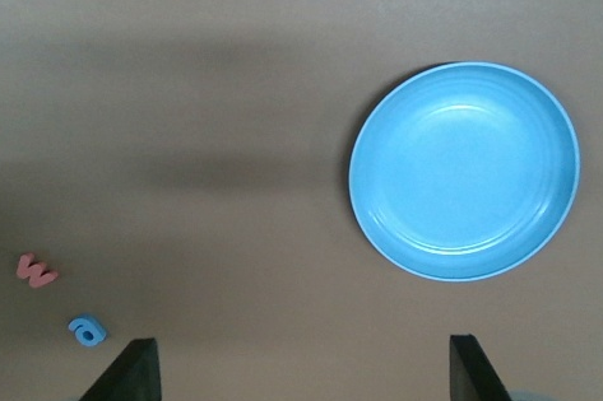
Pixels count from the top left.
One statement says the pink zigzag letter is right of the image centre; another says it is left. Which should be accepted, the second or the first? the second
From the camera's view, if a tape measure were pulled out from the pink zigzag letter to reach the gripper, which way would it extend, right or left? right
